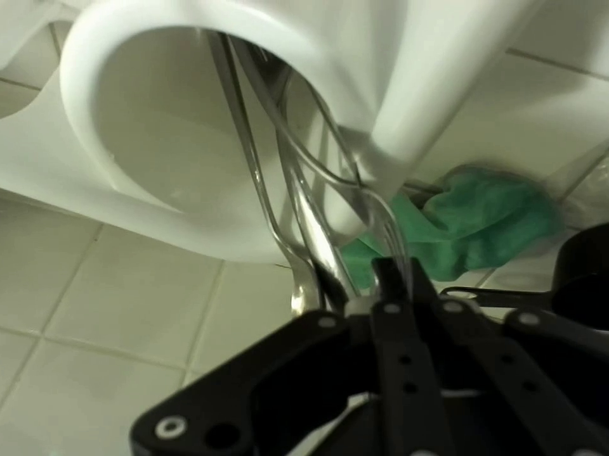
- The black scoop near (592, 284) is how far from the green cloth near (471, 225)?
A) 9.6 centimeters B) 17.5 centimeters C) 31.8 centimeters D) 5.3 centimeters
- A
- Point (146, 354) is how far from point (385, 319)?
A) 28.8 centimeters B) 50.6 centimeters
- A
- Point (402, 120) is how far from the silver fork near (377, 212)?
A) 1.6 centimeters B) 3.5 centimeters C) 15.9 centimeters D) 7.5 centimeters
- B
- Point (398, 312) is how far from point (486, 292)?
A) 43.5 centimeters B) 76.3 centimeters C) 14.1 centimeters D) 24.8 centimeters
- D
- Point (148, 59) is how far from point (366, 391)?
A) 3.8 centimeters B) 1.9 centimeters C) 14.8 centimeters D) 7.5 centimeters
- C
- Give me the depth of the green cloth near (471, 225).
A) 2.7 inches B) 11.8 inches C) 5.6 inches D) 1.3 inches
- B
